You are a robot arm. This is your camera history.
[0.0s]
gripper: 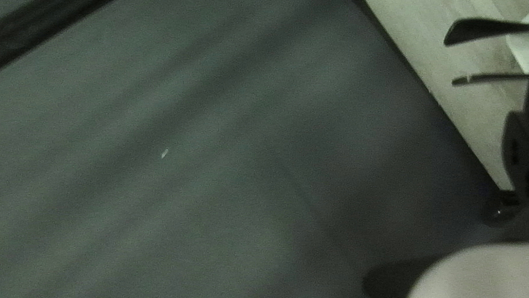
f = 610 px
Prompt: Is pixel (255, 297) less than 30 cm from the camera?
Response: No

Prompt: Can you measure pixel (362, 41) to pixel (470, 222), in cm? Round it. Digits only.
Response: 27

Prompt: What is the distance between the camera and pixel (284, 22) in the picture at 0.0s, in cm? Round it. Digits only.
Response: 73

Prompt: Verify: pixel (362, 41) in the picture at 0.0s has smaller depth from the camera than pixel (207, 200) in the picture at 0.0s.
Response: No

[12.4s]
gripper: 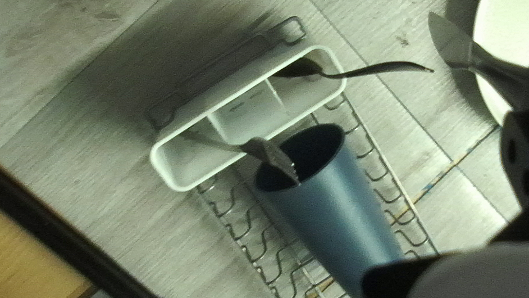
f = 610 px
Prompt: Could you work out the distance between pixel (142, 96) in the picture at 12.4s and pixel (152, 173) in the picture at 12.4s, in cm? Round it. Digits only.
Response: 7

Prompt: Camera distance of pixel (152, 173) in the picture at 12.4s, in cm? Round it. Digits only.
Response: 58

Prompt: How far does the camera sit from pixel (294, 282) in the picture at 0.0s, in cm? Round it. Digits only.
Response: 65

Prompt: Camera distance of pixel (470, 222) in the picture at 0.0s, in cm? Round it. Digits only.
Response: 74

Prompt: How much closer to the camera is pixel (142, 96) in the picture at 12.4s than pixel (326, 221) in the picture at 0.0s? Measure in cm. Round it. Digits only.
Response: 12

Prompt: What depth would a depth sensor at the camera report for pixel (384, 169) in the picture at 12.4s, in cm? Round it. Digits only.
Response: 60

